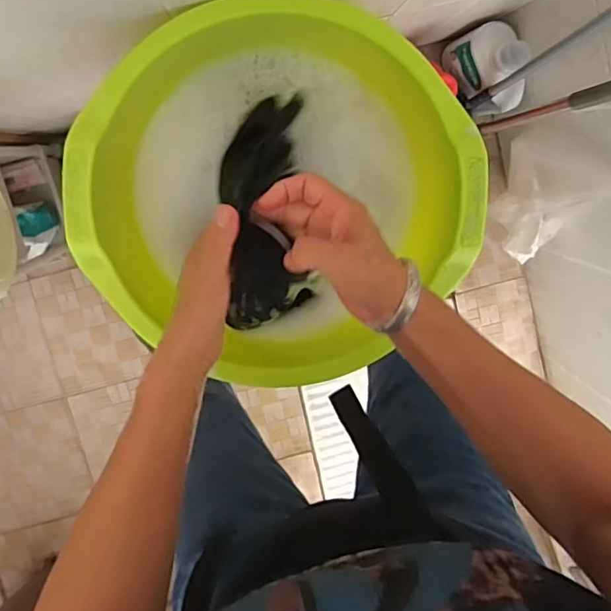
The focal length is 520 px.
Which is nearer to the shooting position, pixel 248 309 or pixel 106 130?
pixel 106 130

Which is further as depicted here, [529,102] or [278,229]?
[529,102]

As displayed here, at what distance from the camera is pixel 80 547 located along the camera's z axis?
15.25 inches

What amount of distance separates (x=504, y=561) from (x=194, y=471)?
1.648 feet

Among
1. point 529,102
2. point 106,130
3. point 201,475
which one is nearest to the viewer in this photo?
point 106,130

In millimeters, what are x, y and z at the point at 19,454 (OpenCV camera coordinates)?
(-720, 347, 1374)

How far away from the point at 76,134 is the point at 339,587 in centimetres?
42.6

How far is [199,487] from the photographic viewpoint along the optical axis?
72.3cm

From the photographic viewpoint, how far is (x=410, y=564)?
1.072 feet

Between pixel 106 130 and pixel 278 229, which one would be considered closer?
pixel 278 229

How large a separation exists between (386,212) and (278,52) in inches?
9.08

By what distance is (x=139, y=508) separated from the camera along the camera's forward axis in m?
0.40

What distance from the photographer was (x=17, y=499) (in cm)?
141.5

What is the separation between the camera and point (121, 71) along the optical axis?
0.47m

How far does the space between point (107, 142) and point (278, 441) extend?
3.441 ft

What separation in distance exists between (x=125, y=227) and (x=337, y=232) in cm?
28.7

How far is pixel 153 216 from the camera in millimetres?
602

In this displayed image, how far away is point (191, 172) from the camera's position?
60.0 cm

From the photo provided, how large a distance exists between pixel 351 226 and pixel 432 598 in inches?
9.04

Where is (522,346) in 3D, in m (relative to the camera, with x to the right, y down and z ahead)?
(0.506, 0.072, 1.302)

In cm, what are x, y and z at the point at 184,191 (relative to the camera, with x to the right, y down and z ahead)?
(-14.7, -14.3, 60.6)

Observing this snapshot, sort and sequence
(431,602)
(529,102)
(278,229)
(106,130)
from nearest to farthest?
(431,602) < (278,229) < (106,130) < (529,102)

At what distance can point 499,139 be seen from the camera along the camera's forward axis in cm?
115.6
